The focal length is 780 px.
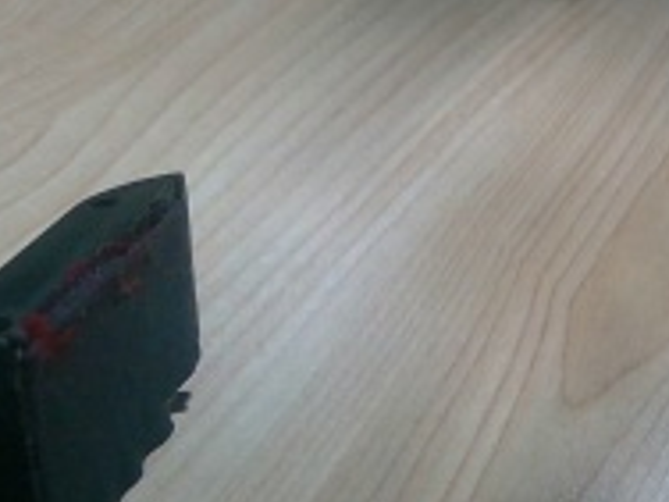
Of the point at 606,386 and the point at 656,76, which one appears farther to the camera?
the point at 656,76

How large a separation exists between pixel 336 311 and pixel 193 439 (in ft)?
0.12

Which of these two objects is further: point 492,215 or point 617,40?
point 617,40

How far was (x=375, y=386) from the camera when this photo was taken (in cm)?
14.7

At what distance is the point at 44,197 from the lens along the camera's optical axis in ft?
0.57

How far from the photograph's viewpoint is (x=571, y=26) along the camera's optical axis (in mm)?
216

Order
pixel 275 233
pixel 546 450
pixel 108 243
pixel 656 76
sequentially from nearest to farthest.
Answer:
pixel 108 243 → pixel 546 450 → pixel 275 233 → pixel 656 76

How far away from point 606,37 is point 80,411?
19.0cm

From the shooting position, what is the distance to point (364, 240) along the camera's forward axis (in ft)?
0.55

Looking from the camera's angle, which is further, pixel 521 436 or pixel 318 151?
pixel 318 151

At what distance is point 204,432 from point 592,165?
0.355 ft

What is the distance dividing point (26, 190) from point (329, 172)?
6.5 centimetres

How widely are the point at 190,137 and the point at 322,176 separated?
0.03 metres

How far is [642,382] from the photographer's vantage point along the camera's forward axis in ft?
0.48

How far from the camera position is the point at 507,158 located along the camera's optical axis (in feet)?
0.60

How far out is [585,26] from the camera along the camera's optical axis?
216 millimetres

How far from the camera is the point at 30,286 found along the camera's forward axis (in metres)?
0.07

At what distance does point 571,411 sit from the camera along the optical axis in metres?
0.14

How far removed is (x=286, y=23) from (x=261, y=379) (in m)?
0.11

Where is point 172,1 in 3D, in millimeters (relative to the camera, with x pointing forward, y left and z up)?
(216, 44, 69)

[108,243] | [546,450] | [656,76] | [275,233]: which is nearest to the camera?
[108,243]

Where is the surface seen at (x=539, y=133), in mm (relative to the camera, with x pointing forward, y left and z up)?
(189, -52, 30)

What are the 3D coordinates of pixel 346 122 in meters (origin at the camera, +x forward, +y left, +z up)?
(0.189, -0.003, 0.032)
